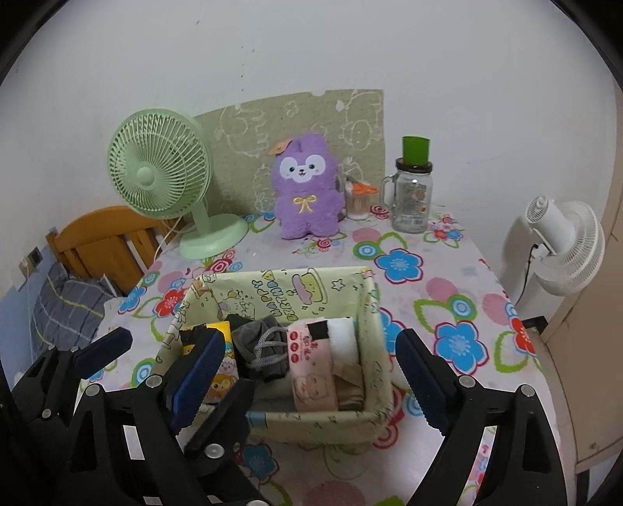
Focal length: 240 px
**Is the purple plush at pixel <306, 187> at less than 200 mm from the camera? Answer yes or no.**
no

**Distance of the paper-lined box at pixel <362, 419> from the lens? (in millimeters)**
About 125 mm from the camera.

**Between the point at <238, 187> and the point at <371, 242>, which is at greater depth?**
That would be the point at <238, 187>.

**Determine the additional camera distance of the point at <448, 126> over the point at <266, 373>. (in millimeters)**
Depth difference is 222 mm.

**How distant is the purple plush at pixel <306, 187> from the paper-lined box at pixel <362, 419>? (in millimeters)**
roughly 394 mm

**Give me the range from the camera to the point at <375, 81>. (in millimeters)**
That's 382 mm.

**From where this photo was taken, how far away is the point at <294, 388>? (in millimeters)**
About 195 mm from the camera.

